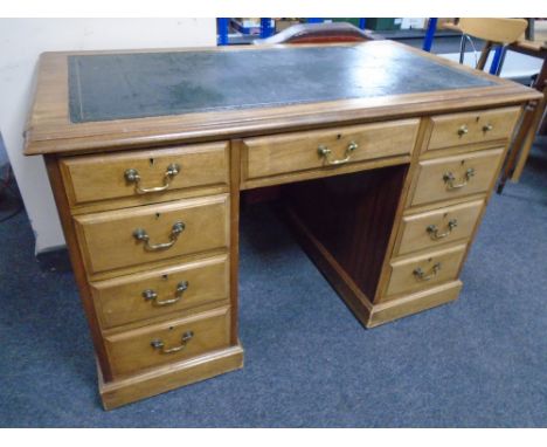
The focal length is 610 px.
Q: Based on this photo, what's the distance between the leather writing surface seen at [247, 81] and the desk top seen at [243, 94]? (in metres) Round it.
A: Approximately 0.1 m
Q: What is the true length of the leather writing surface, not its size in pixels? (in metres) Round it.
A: Approximately 1.2 m
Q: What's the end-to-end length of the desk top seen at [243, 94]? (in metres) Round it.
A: Approximately 1.3 m
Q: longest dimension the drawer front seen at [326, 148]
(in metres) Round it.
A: Approximately 0.4 m
